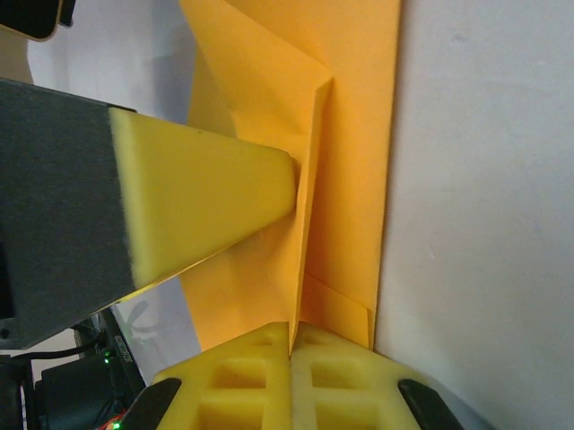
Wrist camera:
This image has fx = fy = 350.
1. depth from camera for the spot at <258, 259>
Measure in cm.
10.8cm
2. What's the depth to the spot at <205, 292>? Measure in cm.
14.2cm
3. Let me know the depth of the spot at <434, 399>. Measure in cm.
5.8cm
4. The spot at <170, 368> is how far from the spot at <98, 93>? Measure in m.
0.312m
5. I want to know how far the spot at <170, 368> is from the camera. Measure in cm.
6.8cm
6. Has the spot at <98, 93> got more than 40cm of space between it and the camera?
no
